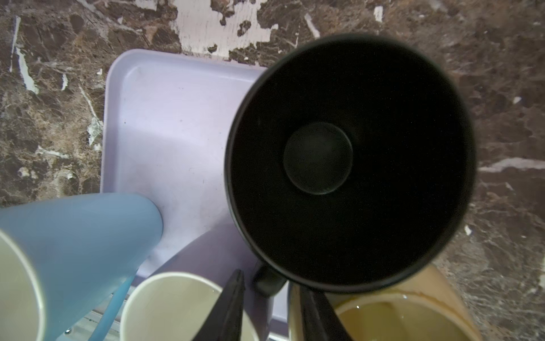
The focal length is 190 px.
The z-distance from the camera to the spot at pixel column 478, row 78 is 14.8 centimetres.
The camera sees the spot at pixel column 362, row 17 at a depth of 15.6 centimetres.
The direct distance between the spot at pixel column 480, row 309 and the spot at pixel column 125, row 110 works out to 37.0 centimetres.
The distance from the camera to the spot at pixel column 198, row 124 is 18.3 centimetres.
The photo places the spot at pixel column 125, row 110 at a depth of 19.3 centimetres.
The camera sees the spot at pixel column 480, row 309 at a depth of 16.5 centimetres.
The distance from the camera to the spot at pixel column 43, row 88 is 20.9 centimetres.
From the lens, the spot at pixel column 493, row 179 is about 15.4 centimetres away.
